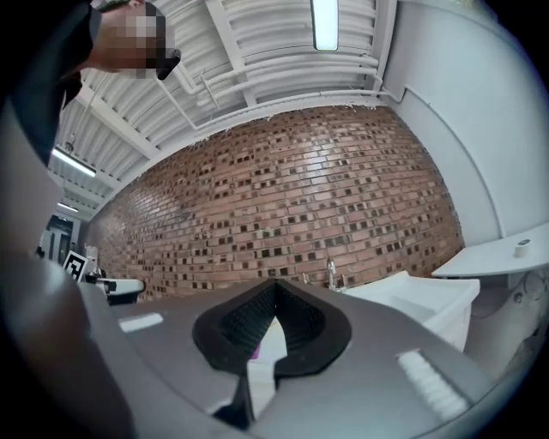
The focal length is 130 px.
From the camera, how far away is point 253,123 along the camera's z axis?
119.6 centimetres

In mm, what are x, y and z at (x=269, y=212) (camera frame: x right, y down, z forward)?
(-50, -18, 863)

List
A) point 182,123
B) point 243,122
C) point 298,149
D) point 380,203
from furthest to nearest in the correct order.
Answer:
point 182,123 → point 243,122 → point 298,149 → point 380,203

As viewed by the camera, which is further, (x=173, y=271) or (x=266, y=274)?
(x=173, y=271)

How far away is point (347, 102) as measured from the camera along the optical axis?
3.619 feet

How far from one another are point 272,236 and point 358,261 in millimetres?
551

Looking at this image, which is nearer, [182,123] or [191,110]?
[191,110]

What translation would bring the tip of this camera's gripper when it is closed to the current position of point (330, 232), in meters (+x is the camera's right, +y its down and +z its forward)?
(0.335, 0.057, 0.650)

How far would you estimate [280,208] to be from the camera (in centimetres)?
85.8

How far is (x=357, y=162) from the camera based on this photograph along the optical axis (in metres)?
0.861

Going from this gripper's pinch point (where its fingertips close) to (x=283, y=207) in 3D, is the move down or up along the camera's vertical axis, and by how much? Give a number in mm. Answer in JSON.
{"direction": "up", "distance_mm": 100}

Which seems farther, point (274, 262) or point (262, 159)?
point (262, 159)

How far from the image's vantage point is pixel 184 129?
58.08 inches

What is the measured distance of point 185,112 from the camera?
4.109 feet

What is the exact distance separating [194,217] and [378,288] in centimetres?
136.4

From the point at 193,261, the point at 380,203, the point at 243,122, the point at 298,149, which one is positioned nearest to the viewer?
the point at 380,203

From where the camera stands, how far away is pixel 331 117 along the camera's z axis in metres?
1.054

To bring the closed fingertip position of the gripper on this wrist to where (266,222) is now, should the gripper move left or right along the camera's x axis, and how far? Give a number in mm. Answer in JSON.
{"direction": "left", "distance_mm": 65}

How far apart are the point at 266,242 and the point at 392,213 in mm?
880

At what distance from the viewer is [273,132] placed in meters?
1.098

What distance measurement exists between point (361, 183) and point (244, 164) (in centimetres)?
92.0

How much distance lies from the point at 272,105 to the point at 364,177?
46.63 inches

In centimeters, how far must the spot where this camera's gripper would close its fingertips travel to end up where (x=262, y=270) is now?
72.1

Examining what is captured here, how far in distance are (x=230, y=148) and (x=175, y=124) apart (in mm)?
1262

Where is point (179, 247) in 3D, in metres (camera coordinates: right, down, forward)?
(-0.810, 0.270, 0.909)

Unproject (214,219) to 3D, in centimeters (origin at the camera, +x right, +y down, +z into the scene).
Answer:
(-48.0, 3.8, 92.3)

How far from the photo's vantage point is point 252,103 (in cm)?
122.5
